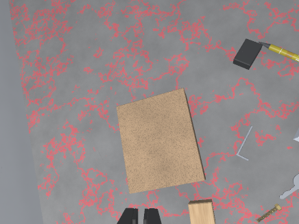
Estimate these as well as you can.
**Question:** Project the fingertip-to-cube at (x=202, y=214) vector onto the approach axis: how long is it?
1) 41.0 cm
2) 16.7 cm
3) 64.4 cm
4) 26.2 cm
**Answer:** 2

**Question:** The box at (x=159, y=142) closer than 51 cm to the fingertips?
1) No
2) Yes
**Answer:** 2

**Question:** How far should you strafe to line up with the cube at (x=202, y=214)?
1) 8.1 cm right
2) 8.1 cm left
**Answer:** 1

